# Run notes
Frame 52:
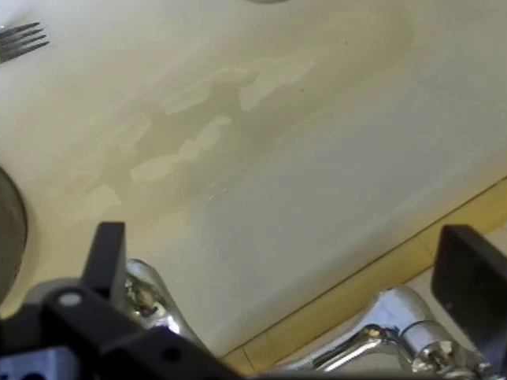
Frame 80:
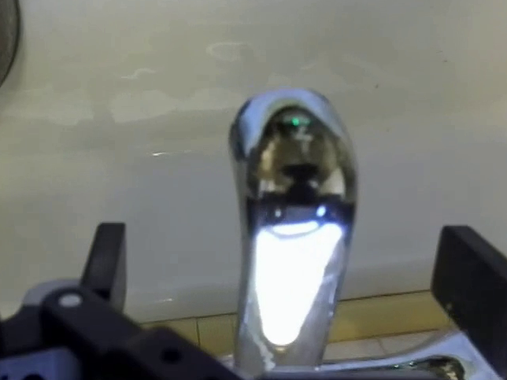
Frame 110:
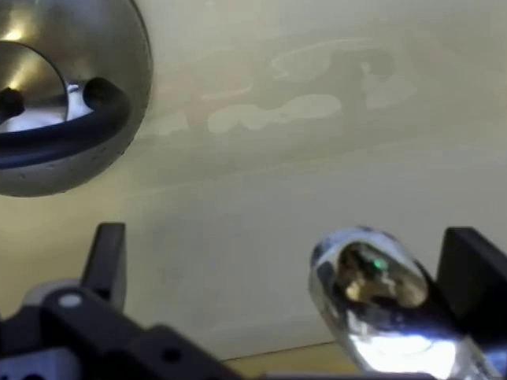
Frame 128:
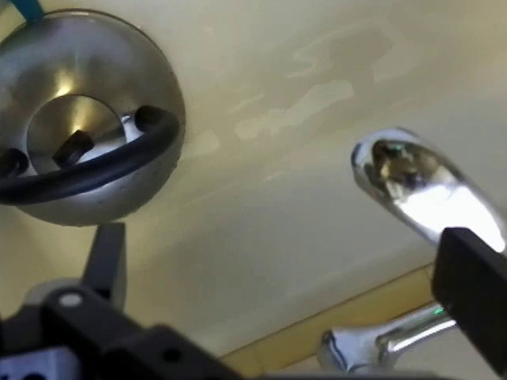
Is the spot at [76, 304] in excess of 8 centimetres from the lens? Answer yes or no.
yes
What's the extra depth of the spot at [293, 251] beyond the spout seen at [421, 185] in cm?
33.4 centimetres
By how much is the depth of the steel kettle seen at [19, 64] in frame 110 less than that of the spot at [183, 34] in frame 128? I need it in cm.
20.7 centimetres
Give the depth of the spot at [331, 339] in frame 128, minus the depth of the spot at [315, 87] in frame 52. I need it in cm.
-27.9 centimetres
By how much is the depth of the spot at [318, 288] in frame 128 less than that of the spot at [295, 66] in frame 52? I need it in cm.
9.1 centimetres
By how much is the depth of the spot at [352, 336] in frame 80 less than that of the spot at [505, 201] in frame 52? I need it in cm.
8.5 centimetres
